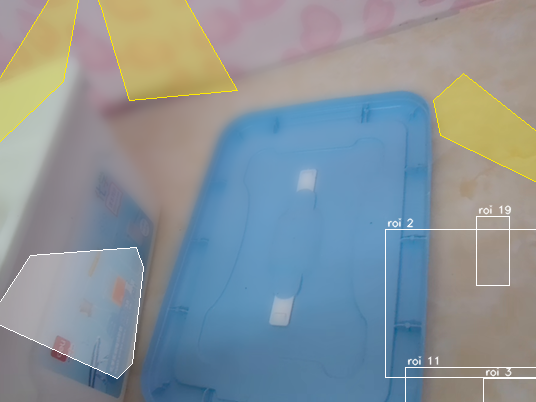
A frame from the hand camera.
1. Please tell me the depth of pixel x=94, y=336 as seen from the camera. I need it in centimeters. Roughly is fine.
34
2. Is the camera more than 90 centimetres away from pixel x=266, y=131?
No.
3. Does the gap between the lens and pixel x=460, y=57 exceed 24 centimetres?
Yes.
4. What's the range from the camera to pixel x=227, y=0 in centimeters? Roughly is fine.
56
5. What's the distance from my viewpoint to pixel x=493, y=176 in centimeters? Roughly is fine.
36
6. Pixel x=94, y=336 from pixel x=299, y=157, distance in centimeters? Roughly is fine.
26
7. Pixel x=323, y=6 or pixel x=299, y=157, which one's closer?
pixel x=299, y=157
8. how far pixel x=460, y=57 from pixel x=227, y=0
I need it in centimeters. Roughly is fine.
30
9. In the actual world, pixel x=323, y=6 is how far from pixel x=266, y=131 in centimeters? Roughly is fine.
18
